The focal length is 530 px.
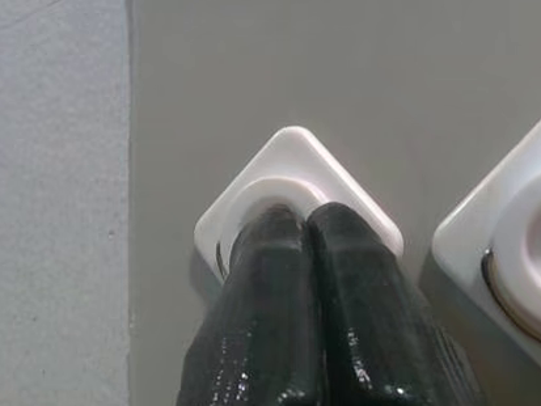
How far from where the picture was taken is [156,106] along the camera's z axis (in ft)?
0.49

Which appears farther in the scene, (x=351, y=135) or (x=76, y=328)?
(x=76, y=328)

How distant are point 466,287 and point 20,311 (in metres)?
0.15

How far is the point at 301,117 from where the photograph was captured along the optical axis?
0.404 ft

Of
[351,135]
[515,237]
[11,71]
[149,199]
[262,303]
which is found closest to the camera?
[262,303]

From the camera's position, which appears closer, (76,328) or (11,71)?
(76,328)

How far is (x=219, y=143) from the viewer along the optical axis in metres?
0.14

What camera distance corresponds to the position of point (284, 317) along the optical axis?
2.48 inches

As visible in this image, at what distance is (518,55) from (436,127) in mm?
20

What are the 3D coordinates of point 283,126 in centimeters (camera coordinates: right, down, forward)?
(0.3, -1.8, 12.6)

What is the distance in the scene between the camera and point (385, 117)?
0.11 m

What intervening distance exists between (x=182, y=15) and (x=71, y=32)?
0.05m

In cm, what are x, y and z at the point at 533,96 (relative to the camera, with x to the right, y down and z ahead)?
(4.8, -2.0, 9.8)

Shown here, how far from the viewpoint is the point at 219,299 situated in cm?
7.1

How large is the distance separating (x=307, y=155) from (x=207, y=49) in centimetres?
4.3

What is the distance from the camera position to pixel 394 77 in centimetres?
11.2

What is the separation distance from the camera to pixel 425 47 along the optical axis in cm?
10.9

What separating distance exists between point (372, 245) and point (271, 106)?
2.30 inches

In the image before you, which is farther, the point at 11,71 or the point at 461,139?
the point at 11,71

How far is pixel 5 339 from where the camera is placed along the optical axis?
18.3 centimetres

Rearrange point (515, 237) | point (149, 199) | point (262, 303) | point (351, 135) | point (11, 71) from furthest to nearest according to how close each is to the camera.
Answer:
point (11, 71) > point (149, 199) > point (351, 135) > point (515, 237) > point (262, 303)

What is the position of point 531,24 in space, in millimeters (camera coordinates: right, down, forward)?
(48, -33, 99)
